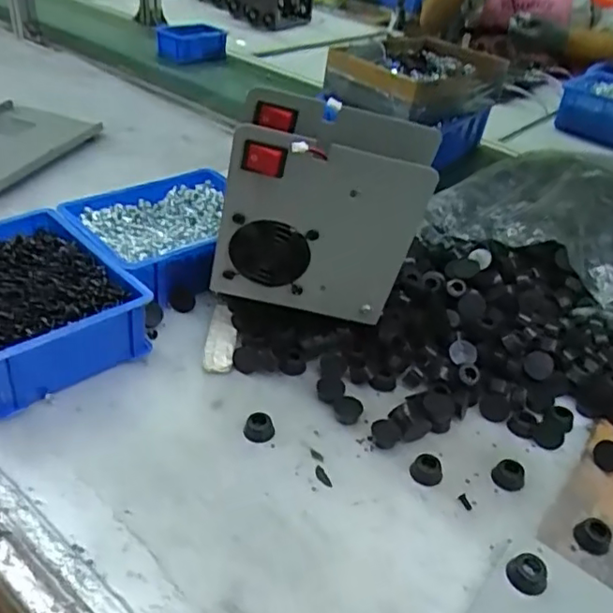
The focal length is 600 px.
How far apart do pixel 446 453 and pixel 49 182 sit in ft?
2.256

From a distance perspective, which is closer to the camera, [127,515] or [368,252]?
[127,515]

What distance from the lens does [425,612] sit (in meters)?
0.374

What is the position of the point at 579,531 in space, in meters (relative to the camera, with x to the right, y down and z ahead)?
(0.195, 0.161, 0.426)

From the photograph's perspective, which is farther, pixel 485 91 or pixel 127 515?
pixel 485 91

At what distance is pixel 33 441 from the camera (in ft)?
1.480

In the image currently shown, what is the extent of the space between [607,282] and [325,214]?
0.321 meters

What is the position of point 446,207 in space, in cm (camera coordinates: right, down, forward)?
(16.4, -11.6, 69.8)

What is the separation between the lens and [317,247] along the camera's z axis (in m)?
0.499

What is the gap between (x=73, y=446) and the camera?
0.453 meters

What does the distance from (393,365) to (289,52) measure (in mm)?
1145

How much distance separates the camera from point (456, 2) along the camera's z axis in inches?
65.44

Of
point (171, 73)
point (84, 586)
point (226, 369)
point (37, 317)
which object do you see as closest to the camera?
point (84, 586)

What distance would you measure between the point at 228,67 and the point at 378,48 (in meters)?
0.448

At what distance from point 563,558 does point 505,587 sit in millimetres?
54

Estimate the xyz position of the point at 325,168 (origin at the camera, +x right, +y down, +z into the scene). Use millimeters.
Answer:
(14, -104, 447)

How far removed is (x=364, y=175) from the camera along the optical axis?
1.490 feet

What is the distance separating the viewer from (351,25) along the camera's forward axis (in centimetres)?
190.5

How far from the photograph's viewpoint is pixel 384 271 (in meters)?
0.511

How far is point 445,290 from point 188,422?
27.8 centimetres

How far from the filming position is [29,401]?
0.481m

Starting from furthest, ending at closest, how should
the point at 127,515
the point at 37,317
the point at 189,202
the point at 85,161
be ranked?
the point at 85,161 → the point at 189,202 → the point at 37,317 → the point at 127,515

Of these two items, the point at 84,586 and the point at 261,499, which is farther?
the point at 261,499
